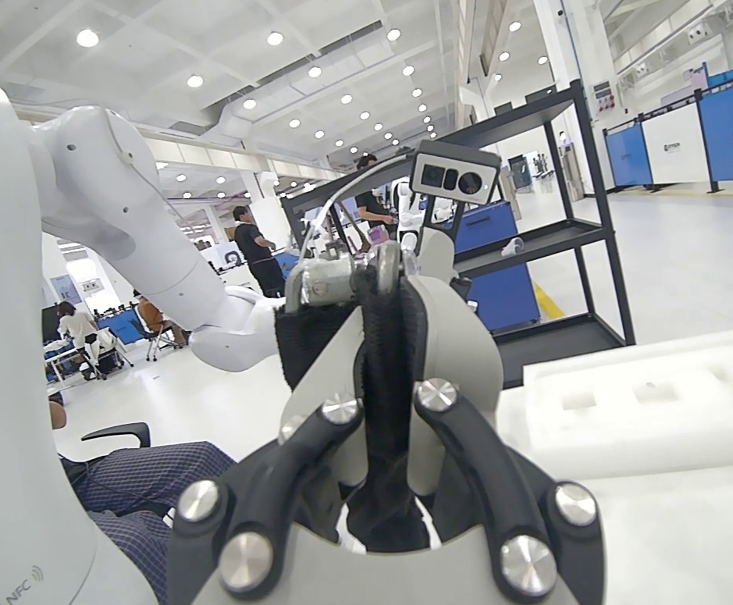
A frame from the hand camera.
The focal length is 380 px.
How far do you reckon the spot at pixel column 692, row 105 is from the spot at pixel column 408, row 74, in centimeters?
445 cm

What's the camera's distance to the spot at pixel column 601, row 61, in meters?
3.54 m

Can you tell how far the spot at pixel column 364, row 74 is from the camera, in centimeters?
643 cm

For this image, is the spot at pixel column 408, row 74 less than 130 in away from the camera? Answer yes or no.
No

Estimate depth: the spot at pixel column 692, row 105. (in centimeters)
371 cm

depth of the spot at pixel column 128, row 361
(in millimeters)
5512 mm

